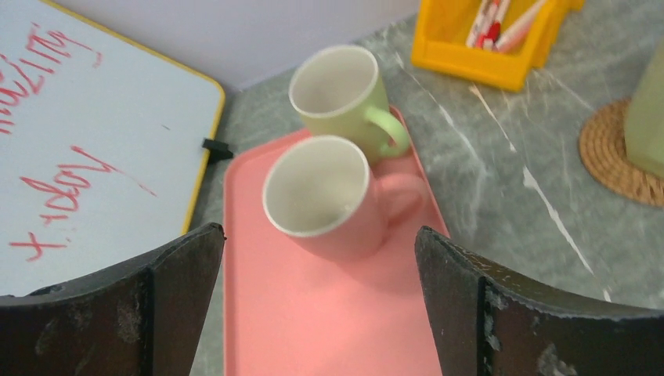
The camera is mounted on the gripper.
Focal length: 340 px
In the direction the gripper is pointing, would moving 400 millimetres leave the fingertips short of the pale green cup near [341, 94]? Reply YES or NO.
NO
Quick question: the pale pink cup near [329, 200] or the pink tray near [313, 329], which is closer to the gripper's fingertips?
the pale pink cup
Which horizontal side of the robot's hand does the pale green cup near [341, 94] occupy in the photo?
right
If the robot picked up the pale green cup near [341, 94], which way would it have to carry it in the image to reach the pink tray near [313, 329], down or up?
down
